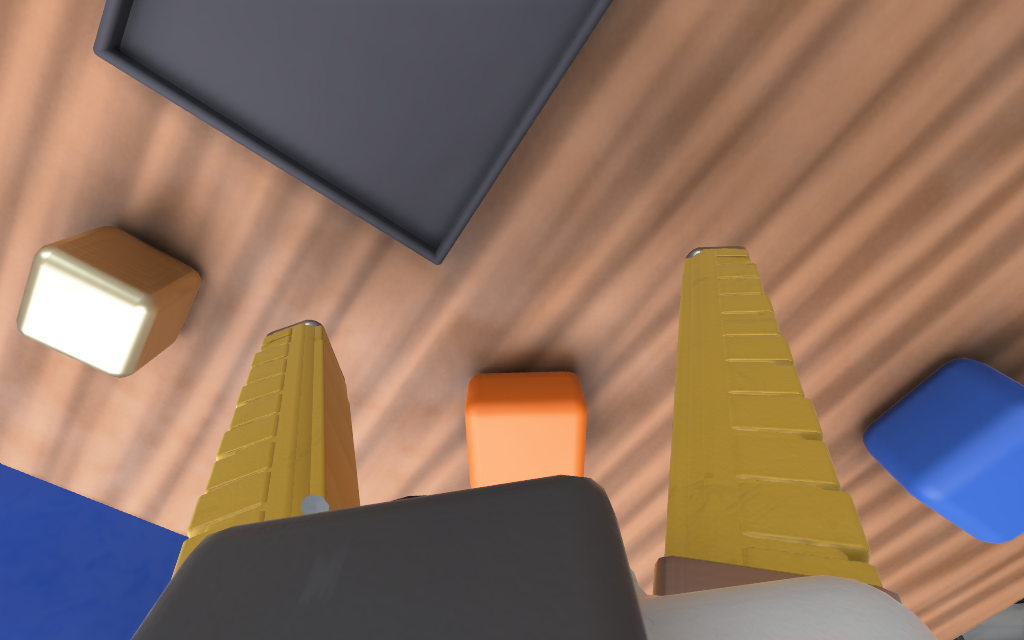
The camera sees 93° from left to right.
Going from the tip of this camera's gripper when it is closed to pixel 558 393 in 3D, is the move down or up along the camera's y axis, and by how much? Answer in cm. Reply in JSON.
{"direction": "down", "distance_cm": 3.0}

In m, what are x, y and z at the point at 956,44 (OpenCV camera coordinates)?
(0.151, -0.093, 0.164)

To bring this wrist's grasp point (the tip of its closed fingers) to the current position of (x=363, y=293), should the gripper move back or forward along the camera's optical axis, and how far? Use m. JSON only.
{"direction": "forward", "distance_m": 0.030}

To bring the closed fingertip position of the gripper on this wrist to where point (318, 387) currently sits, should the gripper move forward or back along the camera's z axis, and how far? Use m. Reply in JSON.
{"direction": "back", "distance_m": 0.045}

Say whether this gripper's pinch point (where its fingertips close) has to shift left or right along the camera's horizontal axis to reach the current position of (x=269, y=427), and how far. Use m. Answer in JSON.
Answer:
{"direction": "left", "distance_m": 0.051}

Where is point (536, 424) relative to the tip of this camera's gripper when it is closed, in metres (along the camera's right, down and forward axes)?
(0.012, 0.041, 0.023)

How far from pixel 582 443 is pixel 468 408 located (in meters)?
0.049

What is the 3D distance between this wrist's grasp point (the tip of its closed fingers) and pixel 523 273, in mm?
34

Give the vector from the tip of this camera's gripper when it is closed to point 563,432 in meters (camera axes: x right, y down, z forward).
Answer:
(0.023, 0.045, 0.025)

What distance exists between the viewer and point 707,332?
108 mm

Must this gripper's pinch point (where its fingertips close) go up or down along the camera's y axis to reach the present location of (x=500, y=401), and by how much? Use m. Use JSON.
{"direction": "down", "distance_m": 0.032}

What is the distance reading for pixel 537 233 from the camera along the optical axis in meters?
0.190

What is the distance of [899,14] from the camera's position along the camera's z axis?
160 mm

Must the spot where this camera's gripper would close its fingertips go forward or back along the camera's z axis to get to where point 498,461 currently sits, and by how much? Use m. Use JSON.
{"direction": "forward", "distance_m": 0.031}

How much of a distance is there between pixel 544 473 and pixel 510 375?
43 mm

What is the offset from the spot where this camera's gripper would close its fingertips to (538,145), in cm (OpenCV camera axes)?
(1.2, -6.4, 0.6)

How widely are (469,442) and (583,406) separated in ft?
0.161

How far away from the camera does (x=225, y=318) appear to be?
8.02 inches

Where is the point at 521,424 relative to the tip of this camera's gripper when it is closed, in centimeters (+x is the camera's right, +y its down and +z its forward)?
(0.6, 4.1, 2.3)

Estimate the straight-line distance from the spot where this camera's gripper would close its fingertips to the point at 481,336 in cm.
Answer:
4.2
